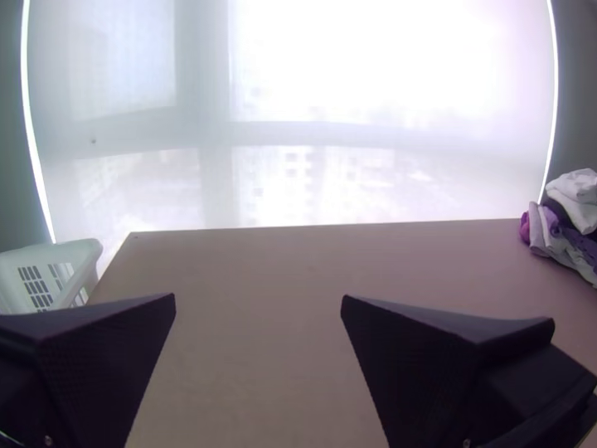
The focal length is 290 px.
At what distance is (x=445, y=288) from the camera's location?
0.431 meters

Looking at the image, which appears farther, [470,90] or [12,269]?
[470,90]

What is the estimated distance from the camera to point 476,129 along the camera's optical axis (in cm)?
75.1

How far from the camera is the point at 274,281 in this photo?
0.433m

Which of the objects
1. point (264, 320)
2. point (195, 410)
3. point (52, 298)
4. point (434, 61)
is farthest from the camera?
point (434, 61)

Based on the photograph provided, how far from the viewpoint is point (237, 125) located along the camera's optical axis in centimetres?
65.4

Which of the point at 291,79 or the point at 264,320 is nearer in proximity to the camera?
the point at 264,320

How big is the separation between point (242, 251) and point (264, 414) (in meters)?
0.311

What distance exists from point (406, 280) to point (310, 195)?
39.1 centimetres

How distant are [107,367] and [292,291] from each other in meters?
0.371

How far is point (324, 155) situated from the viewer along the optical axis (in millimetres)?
726

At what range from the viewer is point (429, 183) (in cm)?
81.4

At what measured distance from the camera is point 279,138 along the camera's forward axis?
2.255ft

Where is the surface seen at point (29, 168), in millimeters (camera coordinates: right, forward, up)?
(-799, 564, 180)

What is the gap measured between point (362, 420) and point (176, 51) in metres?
0.759

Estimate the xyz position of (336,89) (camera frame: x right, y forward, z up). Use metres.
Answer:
(0.102, 0.653, 0.332)

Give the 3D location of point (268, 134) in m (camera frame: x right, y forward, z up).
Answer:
(-0.071, 0.679, 0.220)

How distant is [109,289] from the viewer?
376 millimetres

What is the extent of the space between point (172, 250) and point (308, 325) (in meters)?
0.297

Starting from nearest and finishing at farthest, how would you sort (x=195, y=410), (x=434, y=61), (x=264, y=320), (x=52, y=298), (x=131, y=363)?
(x=131, y=363) → (x=195, y=410) → (x=264, y=320) → (x=52, y=298) → (x=434, y=61)

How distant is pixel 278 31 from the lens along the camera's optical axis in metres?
0.565

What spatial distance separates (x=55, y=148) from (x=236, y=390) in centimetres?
78.9

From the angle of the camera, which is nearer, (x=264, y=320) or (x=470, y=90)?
(x=264, y=320)
